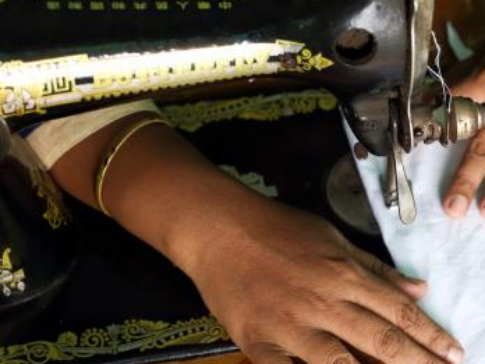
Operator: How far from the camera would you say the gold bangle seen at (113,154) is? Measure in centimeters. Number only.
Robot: 87.9
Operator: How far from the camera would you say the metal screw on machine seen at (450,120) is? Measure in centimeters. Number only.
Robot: 77.7
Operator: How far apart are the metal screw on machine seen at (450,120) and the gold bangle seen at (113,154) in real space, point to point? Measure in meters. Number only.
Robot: 0.225
